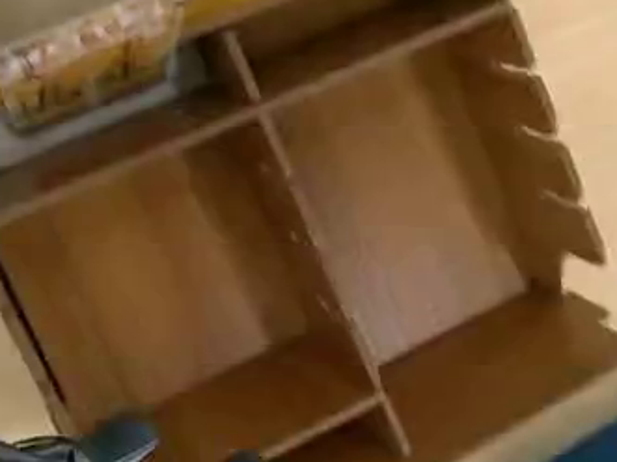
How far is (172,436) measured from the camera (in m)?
0.297

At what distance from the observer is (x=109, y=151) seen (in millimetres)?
270

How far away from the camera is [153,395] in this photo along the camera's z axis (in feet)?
1.028

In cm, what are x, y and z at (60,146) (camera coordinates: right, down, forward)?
(-8.8, -3.0, 28.2)

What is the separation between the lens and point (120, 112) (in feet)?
0.959

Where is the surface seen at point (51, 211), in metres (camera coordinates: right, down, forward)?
(-0.096, -0.007, 0.295)

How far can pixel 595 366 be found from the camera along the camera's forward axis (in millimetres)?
328

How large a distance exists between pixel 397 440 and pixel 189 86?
0.504 ft

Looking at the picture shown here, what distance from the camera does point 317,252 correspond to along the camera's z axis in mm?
292

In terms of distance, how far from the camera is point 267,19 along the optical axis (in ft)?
1.050

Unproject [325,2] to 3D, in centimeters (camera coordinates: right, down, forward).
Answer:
(0.6, -9.0, 33.0)

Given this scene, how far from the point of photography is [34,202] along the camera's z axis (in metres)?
0.250

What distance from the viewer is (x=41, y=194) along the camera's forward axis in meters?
0.251
